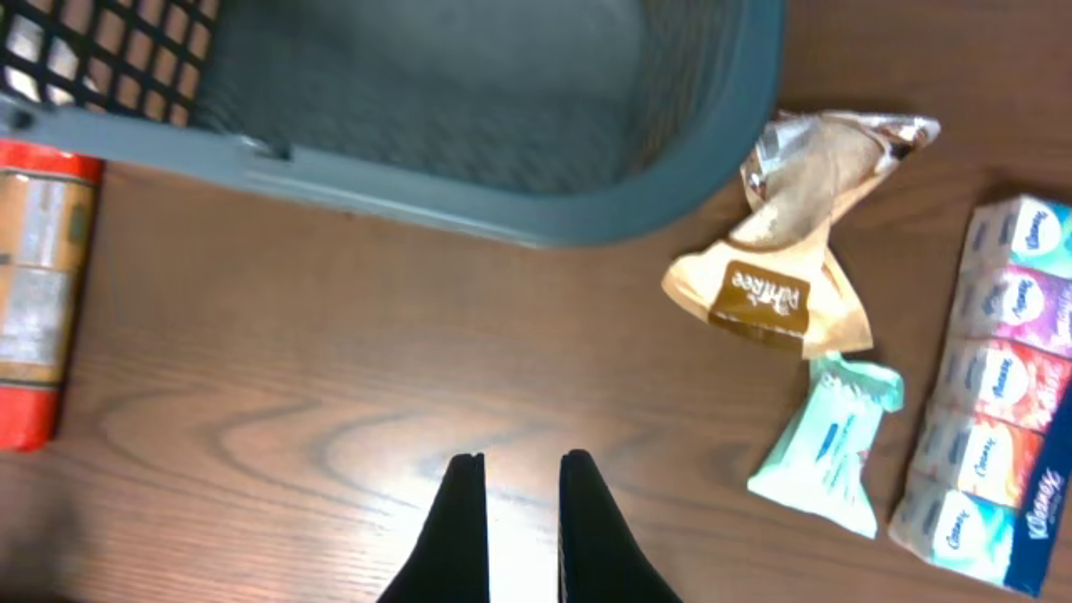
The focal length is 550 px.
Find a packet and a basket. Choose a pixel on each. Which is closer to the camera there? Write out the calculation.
Packet: at (806, 478), depth: about 39.2 cm
Basket: at (533, 123), depth: about 43.7 cm
Depths: 39.2 < 43.7
Closer to the camera: packet
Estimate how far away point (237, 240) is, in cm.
48.0
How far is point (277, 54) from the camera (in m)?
0.46
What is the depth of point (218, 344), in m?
0.47
